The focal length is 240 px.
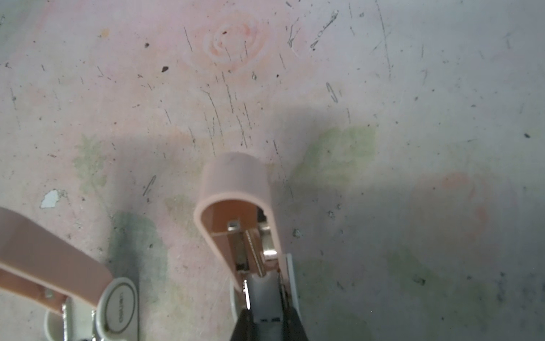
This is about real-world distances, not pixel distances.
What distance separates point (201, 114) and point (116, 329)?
0.109m

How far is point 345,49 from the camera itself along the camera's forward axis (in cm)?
14.5

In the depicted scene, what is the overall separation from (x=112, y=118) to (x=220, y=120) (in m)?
0.069

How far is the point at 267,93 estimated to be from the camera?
14.3 centimetres

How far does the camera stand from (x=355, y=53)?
0.144 meters

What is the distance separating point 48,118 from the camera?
153mm

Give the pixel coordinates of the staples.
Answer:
(265, 338)

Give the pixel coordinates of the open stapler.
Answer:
[237,186]

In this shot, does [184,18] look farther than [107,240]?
Yes

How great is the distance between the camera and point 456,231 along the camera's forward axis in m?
0.120

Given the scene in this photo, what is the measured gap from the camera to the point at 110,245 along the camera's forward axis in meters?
0.132

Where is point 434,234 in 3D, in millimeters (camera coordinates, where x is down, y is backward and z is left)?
(29, -120, -79)

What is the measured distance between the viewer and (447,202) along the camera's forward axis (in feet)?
0.403

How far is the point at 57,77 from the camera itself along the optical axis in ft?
0.521

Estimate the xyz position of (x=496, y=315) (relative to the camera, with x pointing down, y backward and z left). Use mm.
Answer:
(61, -111, -101)

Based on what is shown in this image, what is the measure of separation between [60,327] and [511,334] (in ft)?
0.666

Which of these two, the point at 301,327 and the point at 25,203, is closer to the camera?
the point at 301,327

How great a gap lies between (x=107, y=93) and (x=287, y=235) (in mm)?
139

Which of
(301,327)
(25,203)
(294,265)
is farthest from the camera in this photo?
(25,203)
